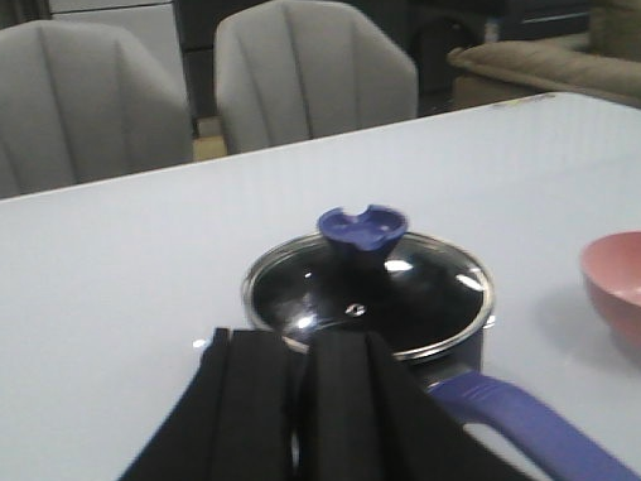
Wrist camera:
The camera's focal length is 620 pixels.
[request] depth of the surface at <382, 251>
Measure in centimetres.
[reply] 39.5 centimetres.
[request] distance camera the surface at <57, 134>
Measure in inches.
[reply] 49.6 inches.
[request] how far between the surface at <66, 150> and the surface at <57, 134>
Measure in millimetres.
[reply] 38 millimetres.
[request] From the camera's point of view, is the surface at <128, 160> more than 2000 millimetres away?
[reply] No.
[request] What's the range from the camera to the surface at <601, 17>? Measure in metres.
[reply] 1.836 metres.
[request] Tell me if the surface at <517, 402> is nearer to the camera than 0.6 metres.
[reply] Yes.
